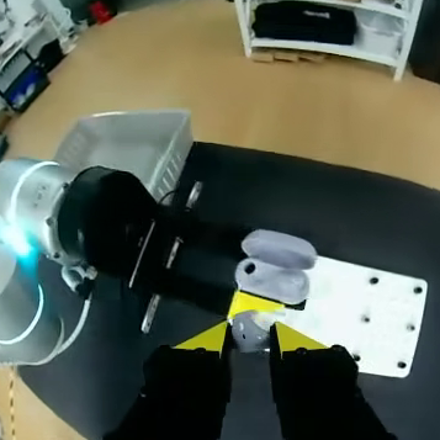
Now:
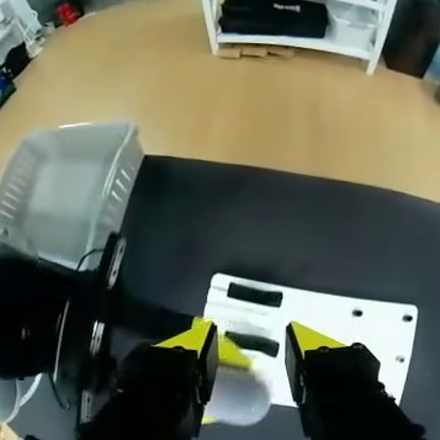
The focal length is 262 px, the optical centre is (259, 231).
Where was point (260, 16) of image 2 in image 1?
[292, 22]
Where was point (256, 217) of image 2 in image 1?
[290, 196]
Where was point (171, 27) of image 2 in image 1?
[205, 29]
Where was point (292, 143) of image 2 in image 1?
[322, 144]
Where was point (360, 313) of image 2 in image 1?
[376, 281]
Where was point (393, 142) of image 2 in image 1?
[418, 147]
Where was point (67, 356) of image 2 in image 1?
[143, 265]
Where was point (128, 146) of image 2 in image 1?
[183, 130]
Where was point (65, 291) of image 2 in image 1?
[151, 215]
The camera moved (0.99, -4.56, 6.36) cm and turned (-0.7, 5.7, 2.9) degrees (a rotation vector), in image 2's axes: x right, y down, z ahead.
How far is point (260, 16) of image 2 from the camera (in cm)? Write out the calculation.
Same point in image 1: (292, 22)
Lens distortion: too large to triangulate
Estimated depth ≈ 133.5 cm
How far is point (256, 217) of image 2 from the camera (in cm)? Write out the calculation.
Same point in image 1: (290, 196)
Lens distortion: small
Without the rotation = (290, 196) rotated by (0.7, -5.7, -2.9) degrees = (262, 192)
Parallax in y = 192 - 217 = -25 px
Pixels from centre = 192 - 231 = -39 px
Depth = (focal length · move down - pixels from centre · move ahead) / parallax = (262 · (-4.56) - (-39) · 6.36) / (-25) = (-1194.72 - (-248.04)) / (-25) = -946.68 / (-25) = 37.9 cm
